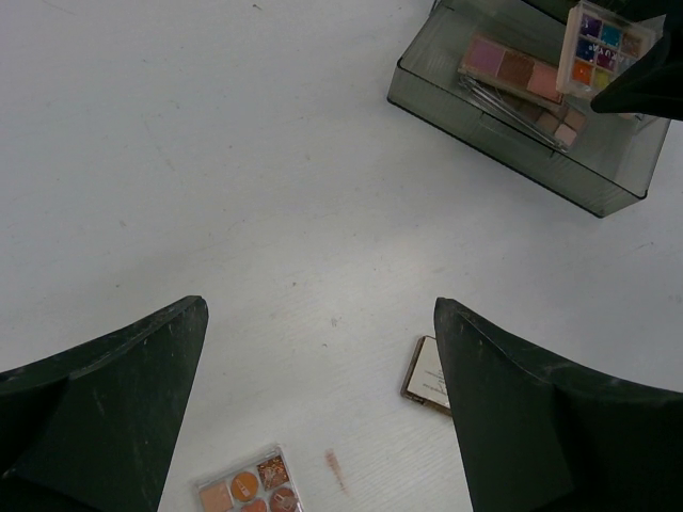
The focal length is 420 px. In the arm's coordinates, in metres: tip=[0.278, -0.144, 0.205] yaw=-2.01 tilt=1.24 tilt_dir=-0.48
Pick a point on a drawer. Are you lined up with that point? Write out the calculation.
Drawer: at (502, 155)
Where the gripper would land, going straight down: (295, 363)
Error right in the picture: about 0.185 m
Error up in the picture: about 0.193 m
Picture right, in the arm's axes = (cos(yaw), sin(yaw)) = (cos(-2.01), sin(-2.01)) = (-0.425, -0.905)
Picture up, in the arm's axes = (-sin(yaw), cos(yaw)) = (0.905, -0.425)
Move = error right * picture right + error up * picture up = 0.185 * (-0.425, -0.905) + 0.193 * (0.905, -0.425) = (0.096, -0.249) m
Target = tip + move = (0.278, -0.144) + (0.096, -0.249) = (0.374, -0.393) m
Distance to move = sqrt(0.096^2 + (-0.249)^2) = 0.267 m
Lined up (within 0.02 m)? 0.267 >= 0.02, so no
